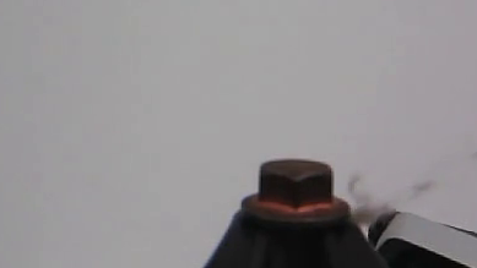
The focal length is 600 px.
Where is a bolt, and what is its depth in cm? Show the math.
Position in the image: (293, 185)
Endpoints: (259, 183), (332, 183)
Apparent size = 332 - 259 = 73 px
True size ≈ 1.3 cm
Distance from the camera = focal length * true size / apparent size = 600 * 1.3 / 73 = 10.7 cm
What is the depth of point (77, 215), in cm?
69.7
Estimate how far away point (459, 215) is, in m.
0.589
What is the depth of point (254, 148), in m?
0.634
